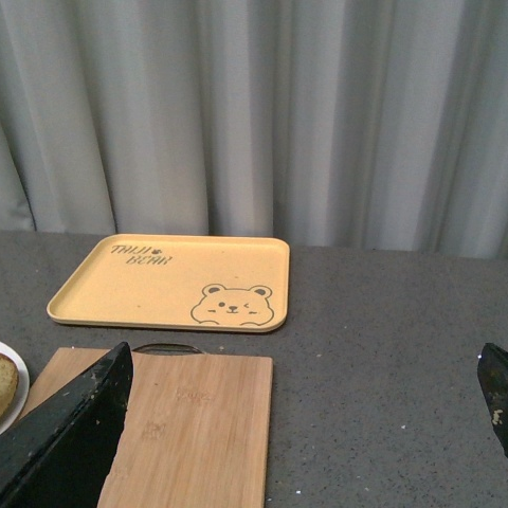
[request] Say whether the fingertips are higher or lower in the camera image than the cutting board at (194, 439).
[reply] Higher
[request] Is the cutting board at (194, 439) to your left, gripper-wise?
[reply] Yes
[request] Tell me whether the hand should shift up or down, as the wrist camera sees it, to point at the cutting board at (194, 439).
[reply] Down
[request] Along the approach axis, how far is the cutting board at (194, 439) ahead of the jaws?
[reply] 6.3 inches
